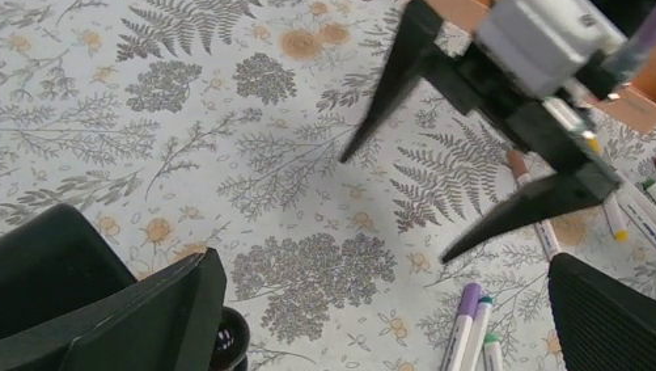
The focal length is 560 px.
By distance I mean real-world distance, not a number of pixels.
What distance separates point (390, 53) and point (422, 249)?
22.0 centimetres

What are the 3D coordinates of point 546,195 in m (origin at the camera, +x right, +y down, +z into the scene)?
(0.117, 0.006, 0.291)

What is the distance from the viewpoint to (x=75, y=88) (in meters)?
0.514

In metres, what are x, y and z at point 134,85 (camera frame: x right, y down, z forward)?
(-0.171, -0.089, 0.525)

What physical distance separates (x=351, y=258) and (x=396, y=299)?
1.95 inches

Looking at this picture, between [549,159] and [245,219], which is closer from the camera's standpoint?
[549,159]

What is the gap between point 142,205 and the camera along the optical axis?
1.533 ft

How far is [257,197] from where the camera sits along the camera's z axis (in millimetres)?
484

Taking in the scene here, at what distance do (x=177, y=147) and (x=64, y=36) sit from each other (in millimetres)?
158

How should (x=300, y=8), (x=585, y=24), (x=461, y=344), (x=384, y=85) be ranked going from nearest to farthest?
(x=585, y=24) < (x=384, y=85) < (x=461, y=344) < (x=300, y=8)

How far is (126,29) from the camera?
0.555 metres

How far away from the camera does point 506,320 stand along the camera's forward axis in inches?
17.97

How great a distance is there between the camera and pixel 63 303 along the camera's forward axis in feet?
0.789

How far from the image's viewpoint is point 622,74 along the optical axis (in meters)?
0.212

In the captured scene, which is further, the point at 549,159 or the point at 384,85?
the point at 384,85

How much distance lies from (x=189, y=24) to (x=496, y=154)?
1.076ft

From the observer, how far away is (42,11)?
21.72 inches

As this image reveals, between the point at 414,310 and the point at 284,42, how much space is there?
29.7 cm

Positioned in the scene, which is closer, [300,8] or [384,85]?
[384,85]

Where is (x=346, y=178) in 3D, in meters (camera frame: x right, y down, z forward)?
(0.018, -0.006, 0.505)

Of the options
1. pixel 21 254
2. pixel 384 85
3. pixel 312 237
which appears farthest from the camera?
pixel 312 237

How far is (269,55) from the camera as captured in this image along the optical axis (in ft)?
1.849
